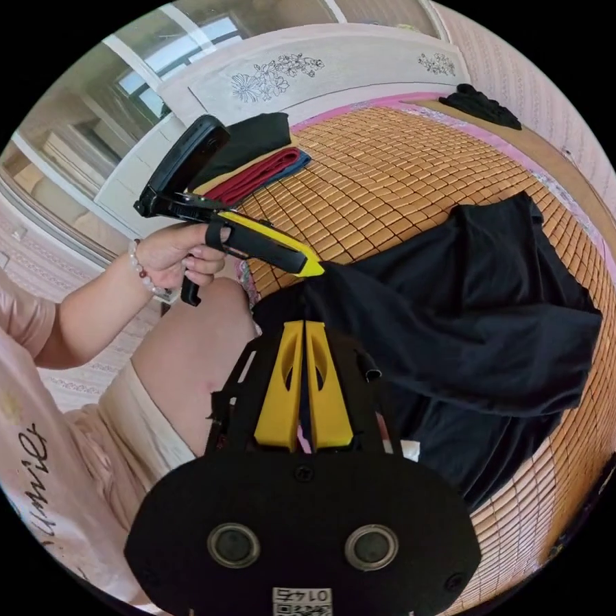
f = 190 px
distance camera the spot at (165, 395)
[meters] 0.223
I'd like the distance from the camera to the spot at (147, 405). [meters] 0.200
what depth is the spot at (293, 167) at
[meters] 0.401
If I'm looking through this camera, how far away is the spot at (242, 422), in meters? 0.058
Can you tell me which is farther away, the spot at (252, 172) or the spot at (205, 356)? spot at (252, 172)
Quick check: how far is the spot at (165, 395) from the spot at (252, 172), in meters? 0.479
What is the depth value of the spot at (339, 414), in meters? 0.063
